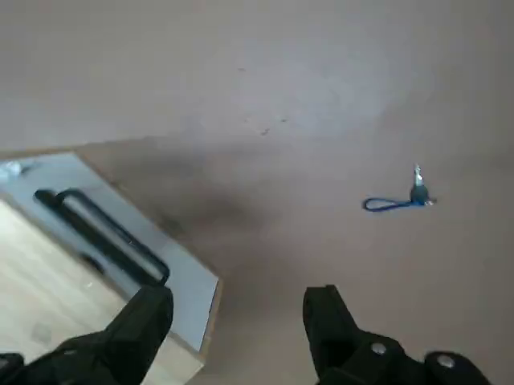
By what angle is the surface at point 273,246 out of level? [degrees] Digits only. 0
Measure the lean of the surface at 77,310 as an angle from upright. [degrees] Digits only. 88
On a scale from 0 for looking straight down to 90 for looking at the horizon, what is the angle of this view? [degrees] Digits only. 12
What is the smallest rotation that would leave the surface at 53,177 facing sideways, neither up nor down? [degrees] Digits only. 2
